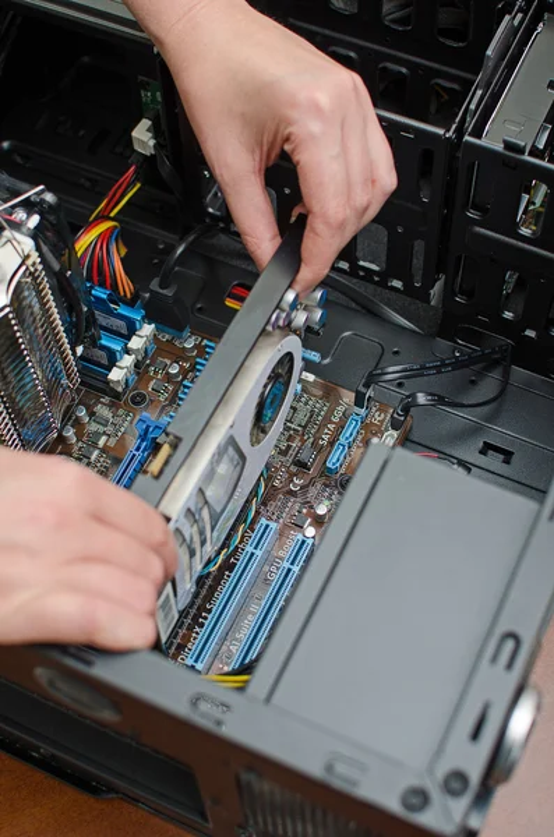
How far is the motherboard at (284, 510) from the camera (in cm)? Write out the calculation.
Edges: (349, 391), (207, 673)
True span ≈ 15.6 cm
Span in pixels = √((349 − 207)² + (673 − 391)²) = 316 px
Focal length ≈ 1460 px
Distance = focal length × true span ÷ span in pixels = 1460 × 15.6 ÷ 316 = 72.1 cm
